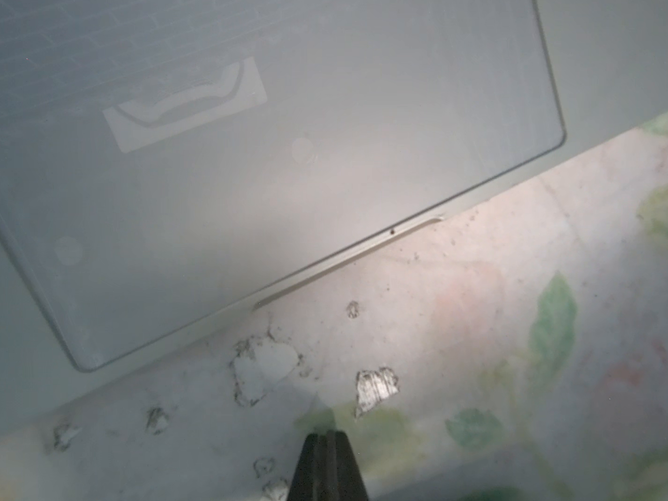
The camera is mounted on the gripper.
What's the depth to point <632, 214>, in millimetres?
106mm from the camera.
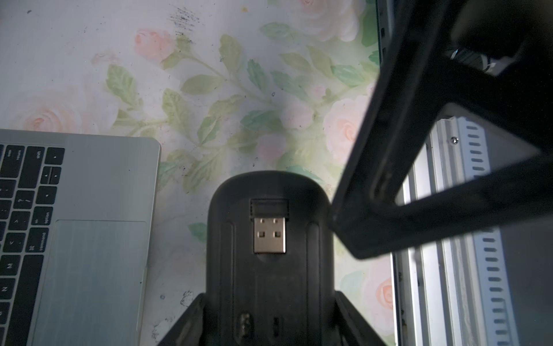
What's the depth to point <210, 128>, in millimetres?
226mm from the camera.
